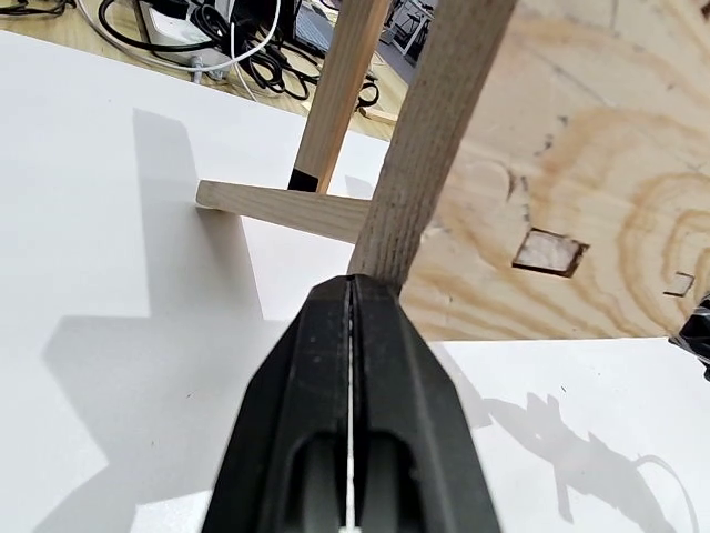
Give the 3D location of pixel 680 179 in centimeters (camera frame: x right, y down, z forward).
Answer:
(10.5, -3.1, 10.7)

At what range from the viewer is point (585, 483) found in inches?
11.99

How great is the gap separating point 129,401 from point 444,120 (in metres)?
0.188

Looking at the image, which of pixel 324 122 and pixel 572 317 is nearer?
pixel 572 317

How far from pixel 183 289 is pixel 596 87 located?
0.749ft

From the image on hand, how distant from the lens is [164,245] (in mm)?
235

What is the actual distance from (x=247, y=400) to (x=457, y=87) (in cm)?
8.2

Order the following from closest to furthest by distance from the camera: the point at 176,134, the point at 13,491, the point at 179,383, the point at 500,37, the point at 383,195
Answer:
the point at 500,37 < the point at 383,195 < the point at 13,491 < the point at 179,383 < the point at 176,134

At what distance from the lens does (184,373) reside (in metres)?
0.190

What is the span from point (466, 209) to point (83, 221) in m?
0.240

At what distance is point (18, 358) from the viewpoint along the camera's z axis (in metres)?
0.155

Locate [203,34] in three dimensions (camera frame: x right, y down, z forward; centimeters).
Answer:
(-19.2, -30.8, 42.7)

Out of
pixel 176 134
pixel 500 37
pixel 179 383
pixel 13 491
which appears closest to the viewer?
pixel 500 37

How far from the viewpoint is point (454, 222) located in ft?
0.282

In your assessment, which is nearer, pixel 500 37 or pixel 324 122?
pixel 500 37

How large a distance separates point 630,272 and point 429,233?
0.087m

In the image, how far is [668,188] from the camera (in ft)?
0.350

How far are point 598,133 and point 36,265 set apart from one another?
0.260 m

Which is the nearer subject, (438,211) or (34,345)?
(438,211)

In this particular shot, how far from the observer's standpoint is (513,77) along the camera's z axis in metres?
0.076

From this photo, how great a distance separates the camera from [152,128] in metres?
0.304

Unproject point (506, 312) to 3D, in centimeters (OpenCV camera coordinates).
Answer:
(4.8, 1.1, 10.7)

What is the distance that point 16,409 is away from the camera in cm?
14.3
